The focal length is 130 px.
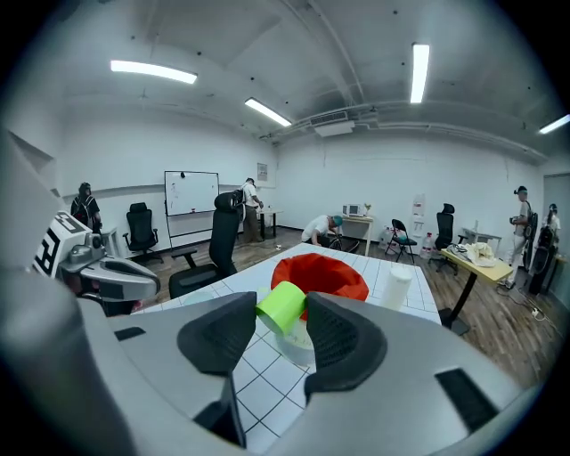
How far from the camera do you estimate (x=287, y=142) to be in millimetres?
4214

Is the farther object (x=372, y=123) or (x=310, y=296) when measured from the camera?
(x=372, y=123)

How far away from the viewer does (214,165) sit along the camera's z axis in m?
2.967

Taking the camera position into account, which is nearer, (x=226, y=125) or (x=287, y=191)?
(x=226, y=125)

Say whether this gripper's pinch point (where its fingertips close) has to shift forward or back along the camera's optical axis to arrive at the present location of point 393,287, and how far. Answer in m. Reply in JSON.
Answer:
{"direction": "forward", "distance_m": 0.154}

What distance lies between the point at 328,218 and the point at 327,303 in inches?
90.33

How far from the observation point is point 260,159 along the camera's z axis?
13.256 ft

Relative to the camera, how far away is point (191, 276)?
1.001m

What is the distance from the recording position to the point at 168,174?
2.152m

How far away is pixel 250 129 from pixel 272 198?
2.272 meters

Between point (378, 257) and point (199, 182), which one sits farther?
point (199, 182)

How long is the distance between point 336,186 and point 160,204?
4.183 metres

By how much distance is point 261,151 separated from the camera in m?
4.021

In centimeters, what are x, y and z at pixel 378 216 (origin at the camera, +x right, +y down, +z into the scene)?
(228.4, -22.0, 281.4)

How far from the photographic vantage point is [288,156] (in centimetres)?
426.3

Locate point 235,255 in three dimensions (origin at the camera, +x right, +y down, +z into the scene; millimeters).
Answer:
(-952, 585, 2600)

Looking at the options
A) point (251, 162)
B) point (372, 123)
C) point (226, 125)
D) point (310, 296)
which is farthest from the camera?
point (251, 162)

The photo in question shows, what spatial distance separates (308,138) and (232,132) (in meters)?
2.248

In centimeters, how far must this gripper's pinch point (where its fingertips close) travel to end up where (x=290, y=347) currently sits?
21.5

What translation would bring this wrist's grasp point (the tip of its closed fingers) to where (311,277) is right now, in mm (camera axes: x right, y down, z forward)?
(75, 70, 201)

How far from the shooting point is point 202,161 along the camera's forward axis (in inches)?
107.74

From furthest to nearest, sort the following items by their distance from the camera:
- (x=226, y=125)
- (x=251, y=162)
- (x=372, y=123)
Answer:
(x=251, y=162) → (x=226, y=125) → (x=372, y=123)

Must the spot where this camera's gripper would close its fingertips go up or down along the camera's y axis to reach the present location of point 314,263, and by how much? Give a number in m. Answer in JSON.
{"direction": "down", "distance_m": 0.034}

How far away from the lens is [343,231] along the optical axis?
11.268 feet

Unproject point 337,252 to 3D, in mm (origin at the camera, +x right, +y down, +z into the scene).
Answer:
(356, 174, 843)

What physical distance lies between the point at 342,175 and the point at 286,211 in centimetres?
212.4

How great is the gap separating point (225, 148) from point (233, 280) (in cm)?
367.2
